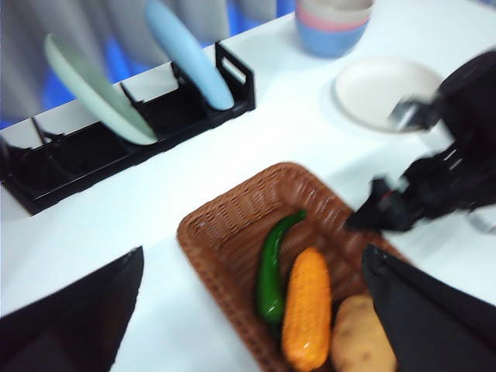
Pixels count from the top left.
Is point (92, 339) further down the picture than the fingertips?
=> Yes
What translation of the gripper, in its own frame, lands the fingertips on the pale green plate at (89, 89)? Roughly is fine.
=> Left: 0.20 m; up: 0.03 m; forward: 0.34 m
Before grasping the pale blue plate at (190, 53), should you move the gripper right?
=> No
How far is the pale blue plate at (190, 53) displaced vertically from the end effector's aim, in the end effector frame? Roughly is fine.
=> Up: 0.07 m
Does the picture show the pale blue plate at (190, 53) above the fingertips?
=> Yes
